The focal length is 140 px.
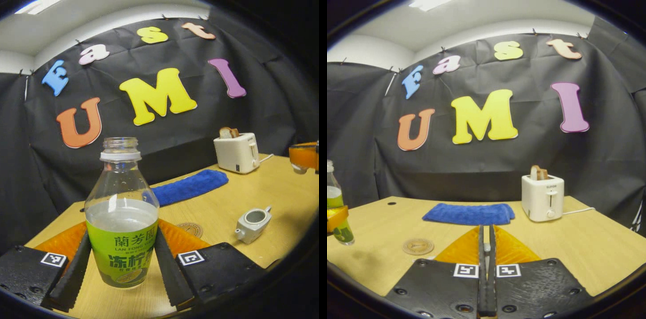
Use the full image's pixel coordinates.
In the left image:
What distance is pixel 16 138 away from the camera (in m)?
0.492

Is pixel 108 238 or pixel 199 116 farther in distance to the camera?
pixel 199 116

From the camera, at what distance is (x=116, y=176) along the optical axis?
88 millimetres

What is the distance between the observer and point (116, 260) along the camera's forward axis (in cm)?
7.9

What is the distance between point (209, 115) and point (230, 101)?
0.208m

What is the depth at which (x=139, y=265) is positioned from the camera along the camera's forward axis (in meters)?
0.088

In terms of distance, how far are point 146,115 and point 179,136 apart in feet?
0.654

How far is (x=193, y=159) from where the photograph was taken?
0.701 m

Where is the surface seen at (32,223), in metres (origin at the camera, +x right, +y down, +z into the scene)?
(-0.655, 0.413, 0.445)

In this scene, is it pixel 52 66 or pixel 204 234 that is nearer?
pixel 204 234

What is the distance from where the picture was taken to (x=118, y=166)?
8.8cm

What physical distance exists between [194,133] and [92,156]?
0.529 m

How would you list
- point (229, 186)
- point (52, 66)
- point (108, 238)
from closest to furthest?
point (108, 238)
point (229, 186)
point (52, 66)

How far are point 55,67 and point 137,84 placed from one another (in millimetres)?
673

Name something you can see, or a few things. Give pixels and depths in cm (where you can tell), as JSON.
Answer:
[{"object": "table", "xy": [236, 208], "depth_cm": 32.0}, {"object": "water bottle", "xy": [121, 212]}]

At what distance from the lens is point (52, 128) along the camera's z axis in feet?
2.023

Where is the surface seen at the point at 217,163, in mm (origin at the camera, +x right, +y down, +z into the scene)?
(330, 25, 740)

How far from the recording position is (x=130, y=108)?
64.8cm
